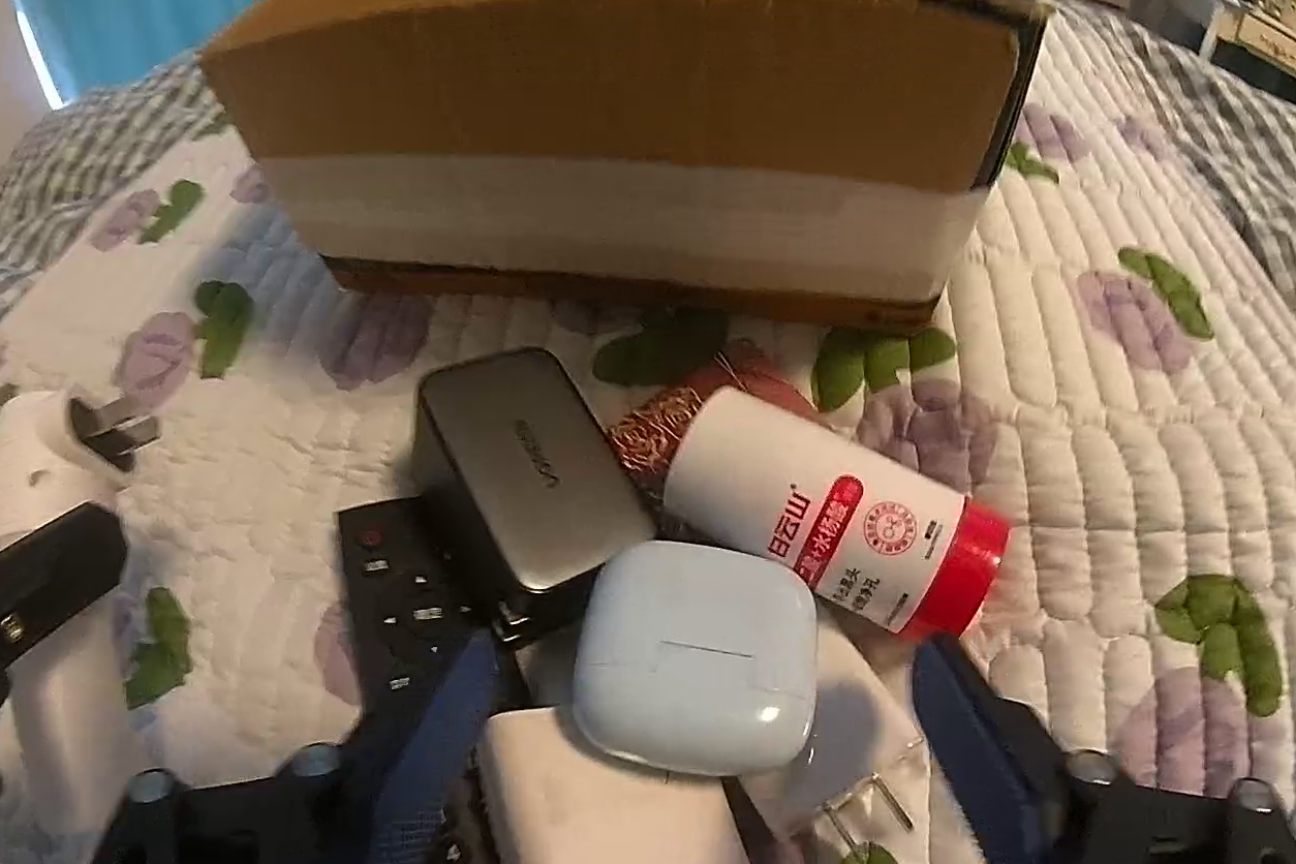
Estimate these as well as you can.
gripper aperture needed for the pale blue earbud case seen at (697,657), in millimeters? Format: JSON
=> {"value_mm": 46}
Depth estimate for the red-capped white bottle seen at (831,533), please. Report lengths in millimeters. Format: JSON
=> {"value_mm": 127}
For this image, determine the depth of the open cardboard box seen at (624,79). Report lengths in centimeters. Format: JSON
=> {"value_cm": 10.8}
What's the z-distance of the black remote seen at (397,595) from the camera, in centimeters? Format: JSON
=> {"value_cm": 14.5}
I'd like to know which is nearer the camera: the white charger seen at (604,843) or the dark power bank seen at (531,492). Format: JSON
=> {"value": "white charger"}
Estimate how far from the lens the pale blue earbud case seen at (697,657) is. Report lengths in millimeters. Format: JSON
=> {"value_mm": 113}
